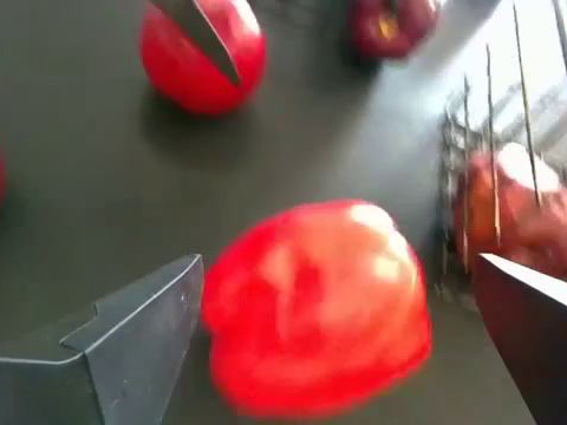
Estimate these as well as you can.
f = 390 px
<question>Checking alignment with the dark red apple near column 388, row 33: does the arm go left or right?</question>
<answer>Right.</answer>
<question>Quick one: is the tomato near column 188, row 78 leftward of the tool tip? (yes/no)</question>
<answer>Yes.</answer>
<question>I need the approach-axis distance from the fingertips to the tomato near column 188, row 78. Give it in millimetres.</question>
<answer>116 millimetres.</answer>
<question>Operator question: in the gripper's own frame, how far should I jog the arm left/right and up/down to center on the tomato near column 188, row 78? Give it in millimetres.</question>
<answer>76 millimetres to the left, then 52 millimetres up.</answer>
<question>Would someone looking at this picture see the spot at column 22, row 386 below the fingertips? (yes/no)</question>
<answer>Yes.</answer>
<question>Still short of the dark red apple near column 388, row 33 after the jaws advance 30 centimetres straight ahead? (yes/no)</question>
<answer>No.</answer>
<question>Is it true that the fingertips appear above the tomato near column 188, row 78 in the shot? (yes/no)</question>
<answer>No.</answer>
